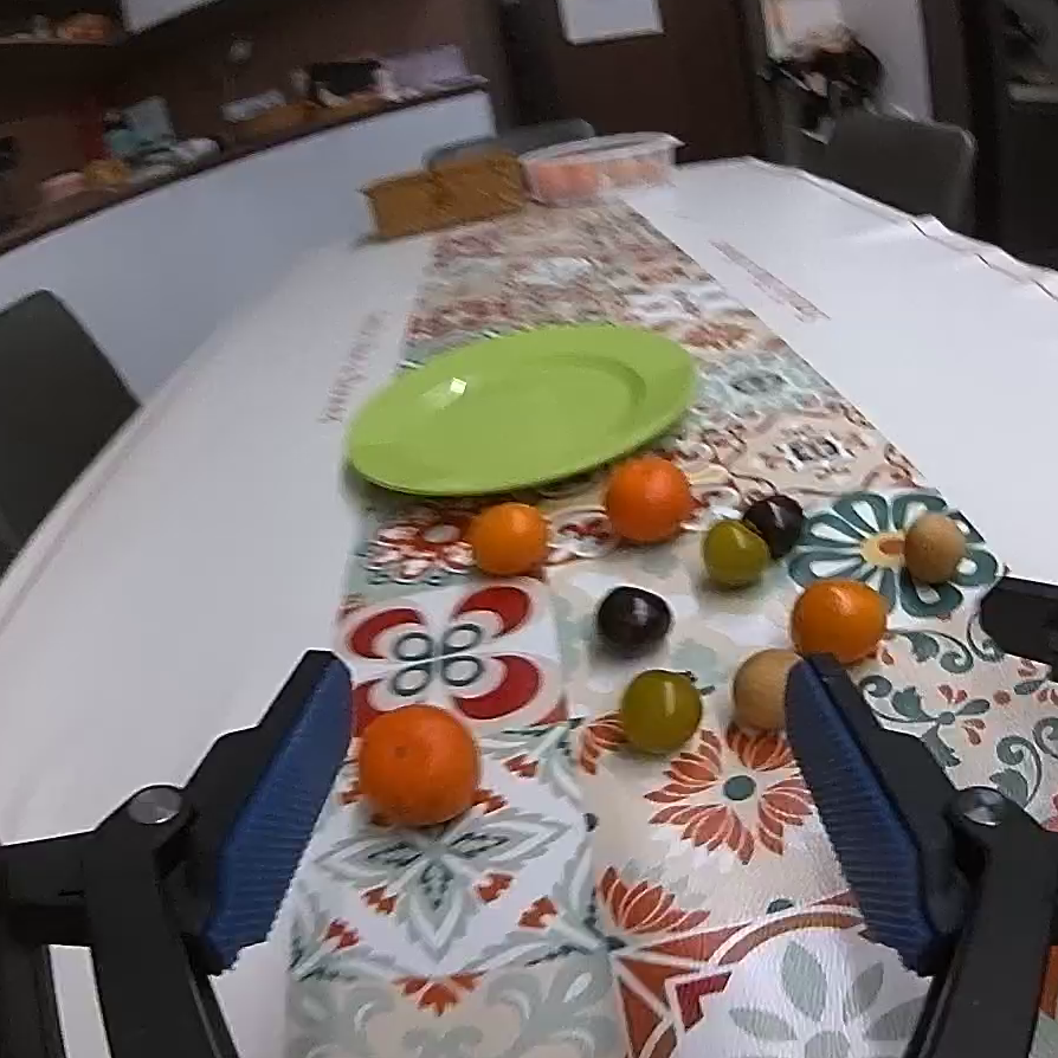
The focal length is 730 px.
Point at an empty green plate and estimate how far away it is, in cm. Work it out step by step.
Position in the image: (518, 406)
Edges: (344, 441), (696, 382)
Size in pixels = sqrt((696 - 344)^2 + (441 - 382)^2) = 357 px
True size ≈ 21.7 cm
Distance = focal length * true size / size in pixels = 730 * 21.7 / 357 = 44.4 cm
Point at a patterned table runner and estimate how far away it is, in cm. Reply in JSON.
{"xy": [696, 992], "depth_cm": 15.5}
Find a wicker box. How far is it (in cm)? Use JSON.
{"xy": [442, 195], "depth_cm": 111.0}
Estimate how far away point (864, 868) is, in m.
0.08
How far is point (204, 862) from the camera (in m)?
0.07
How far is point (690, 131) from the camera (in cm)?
241.1
